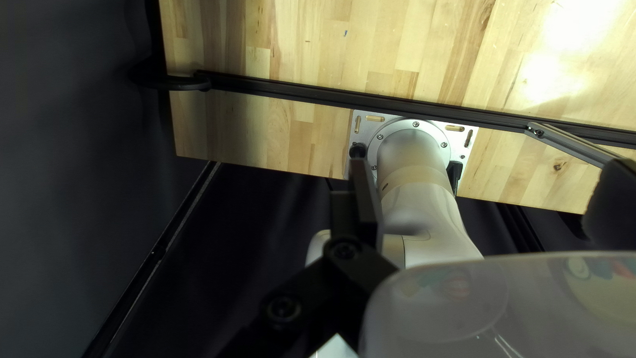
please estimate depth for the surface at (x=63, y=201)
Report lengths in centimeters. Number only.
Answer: 52.6
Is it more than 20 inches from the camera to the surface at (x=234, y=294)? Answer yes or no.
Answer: Yes.
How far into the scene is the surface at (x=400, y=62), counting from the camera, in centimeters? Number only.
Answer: 54.9
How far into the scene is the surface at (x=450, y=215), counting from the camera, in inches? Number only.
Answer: 15.9
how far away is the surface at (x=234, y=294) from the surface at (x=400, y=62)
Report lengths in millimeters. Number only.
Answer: 514
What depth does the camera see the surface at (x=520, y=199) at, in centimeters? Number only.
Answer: 65.1
